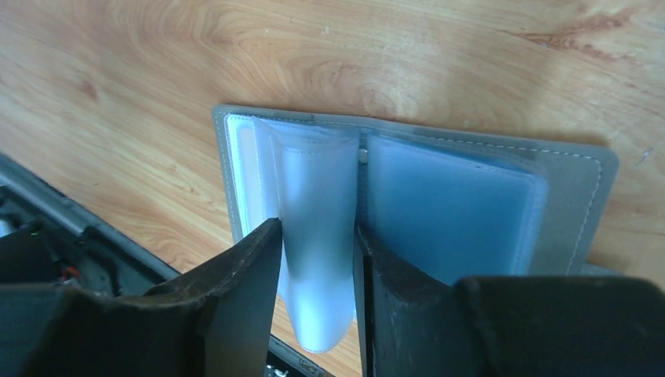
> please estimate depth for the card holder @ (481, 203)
Estimated at 108 mm.
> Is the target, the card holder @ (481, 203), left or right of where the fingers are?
Right.
